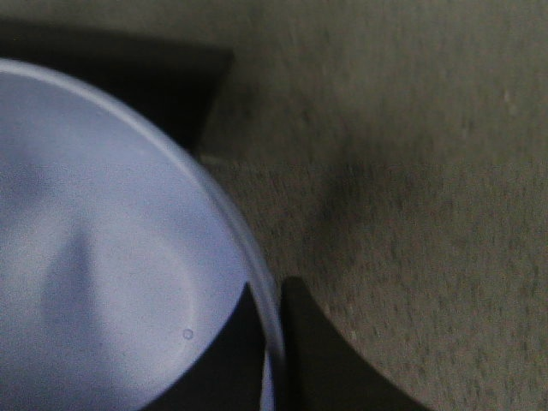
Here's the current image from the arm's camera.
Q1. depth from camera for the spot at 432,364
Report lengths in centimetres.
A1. ~24.4 centimetres

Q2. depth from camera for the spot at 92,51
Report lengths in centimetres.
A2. ~36.1 centimetres

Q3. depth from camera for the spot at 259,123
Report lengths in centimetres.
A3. ~31.2 centimetres

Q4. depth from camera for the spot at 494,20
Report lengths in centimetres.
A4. ~30.7 centimetres

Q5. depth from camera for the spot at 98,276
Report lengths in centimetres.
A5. ~15.0 centimetres

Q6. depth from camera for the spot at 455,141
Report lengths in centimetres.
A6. ~28.2 centimetres

